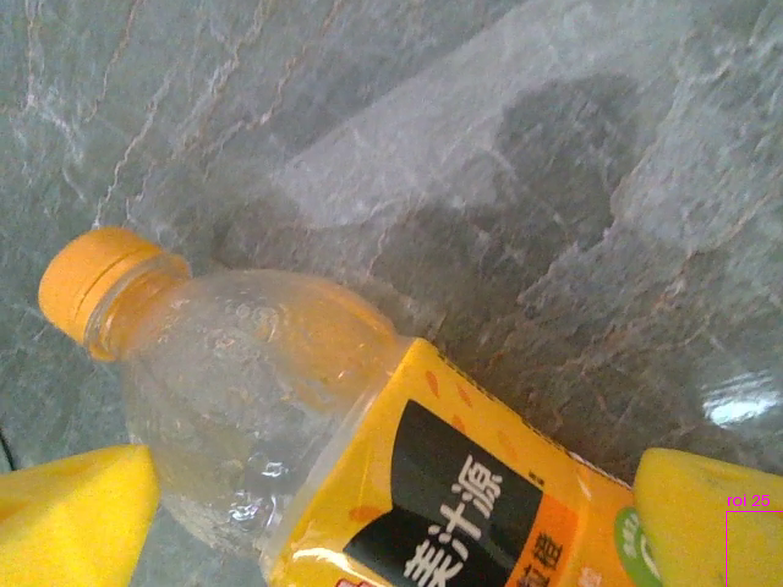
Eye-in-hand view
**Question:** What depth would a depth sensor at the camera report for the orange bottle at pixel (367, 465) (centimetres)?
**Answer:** 8.4 cm

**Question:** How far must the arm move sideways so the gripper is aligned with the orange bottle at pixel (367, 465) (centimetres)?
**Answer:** 0.5 cm left

